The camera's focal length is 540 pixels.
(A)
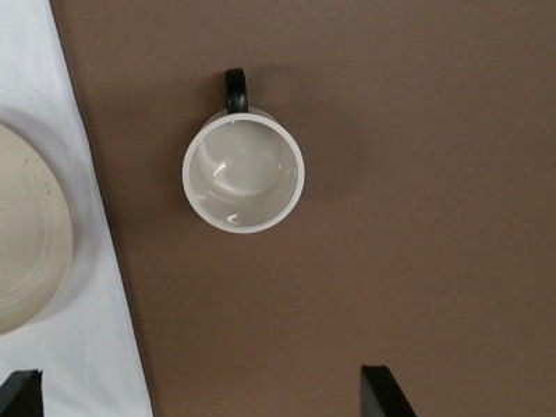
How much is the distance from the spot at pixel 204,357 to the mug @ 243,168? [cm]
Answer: About 20.6 cm
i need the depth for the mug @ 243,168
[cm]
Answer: About 49.6 cm
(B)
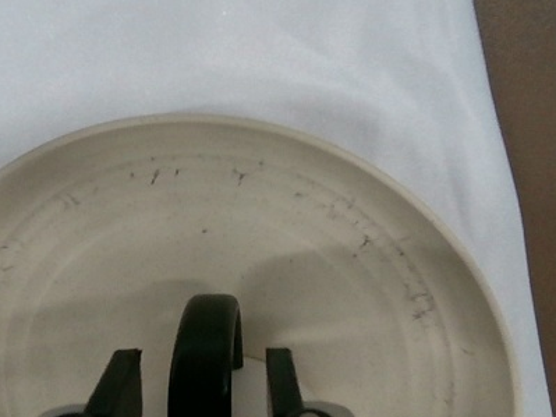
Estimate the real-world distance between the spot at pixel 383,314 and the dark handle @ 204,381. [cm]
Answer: About 9.1 cm
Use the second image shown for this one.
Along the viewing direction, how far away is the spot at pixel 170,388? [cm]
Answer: About 14.1 cm
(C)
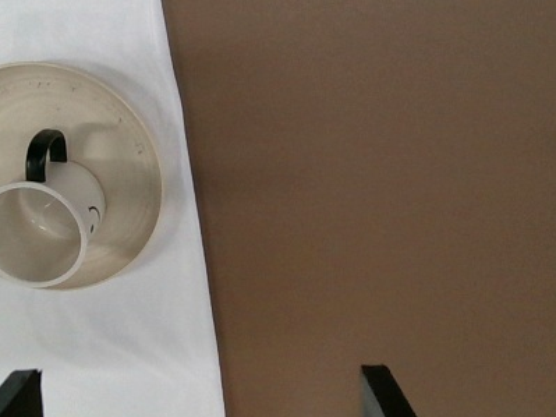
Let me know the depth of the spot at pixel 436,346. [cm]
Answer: About 60.6 cm
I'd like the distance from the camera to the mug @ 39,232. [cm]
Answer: About 52.9 cm
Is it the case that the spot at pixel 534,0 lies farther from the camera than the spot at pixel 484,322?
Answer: No
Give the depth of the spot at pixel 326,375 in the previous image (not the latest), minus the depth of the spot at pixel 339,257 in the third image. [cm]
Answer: -34.6 cm
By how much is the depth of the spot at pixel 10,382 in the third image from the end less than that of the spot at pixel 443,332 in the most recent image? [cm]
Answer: 46.6 cm
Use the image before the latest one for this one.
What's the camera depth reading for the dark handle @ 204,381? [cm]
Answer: About 14.0 cm
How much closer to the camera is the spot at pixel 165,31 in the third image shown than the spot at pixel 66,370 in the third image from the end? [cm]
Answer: 7.7 cm
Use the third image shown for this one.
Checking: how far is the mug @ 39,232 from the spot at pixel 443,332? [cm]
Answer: About 43.7 cm
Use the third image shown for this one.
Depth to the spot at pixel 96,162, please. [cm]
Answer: About 50.6 cm
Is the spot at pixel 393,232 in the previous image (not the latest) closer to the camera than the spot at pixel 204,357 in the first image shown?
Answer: Yes
